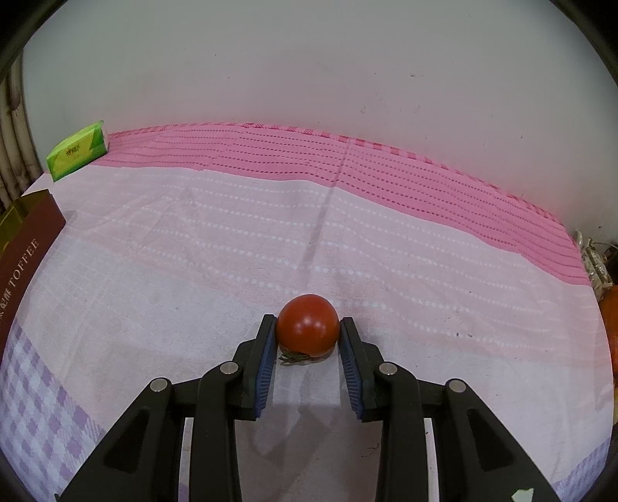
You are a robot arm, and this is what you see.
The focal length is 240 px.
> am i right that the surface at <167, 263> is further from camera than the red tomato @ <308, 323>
Yes.
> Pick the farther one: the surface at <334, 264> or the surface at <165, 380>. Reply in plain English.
It's the surface at <334, 264>.
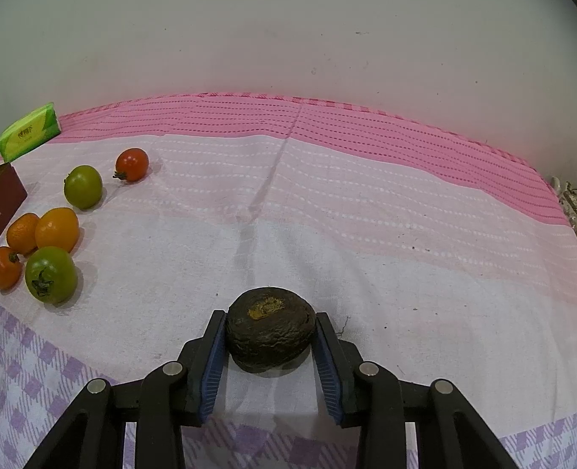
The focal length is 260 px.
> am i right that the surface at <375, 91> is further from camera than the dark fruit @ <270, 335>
Yes.
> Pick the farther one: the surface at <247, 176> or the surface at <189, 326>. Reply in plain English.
It's the surface at <247, 176>.
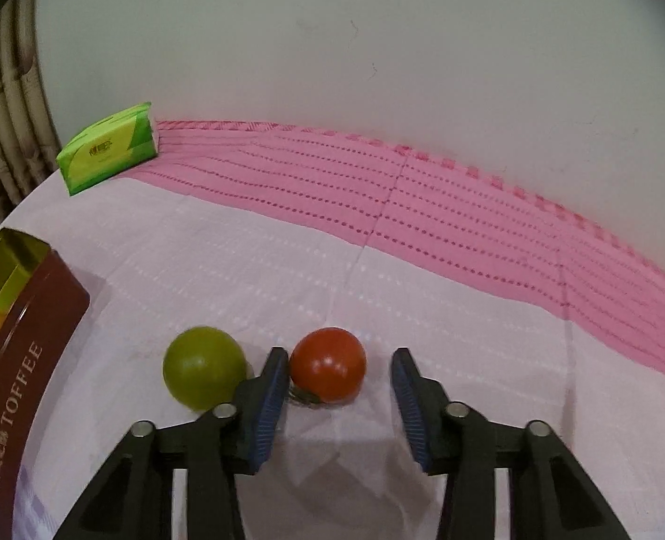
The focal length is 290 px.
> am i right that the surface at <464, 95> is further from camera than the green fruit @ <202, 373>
Yes.
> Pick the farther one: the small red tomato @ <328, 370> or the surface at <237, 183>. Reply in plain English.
It's the surface at <237, 183>.
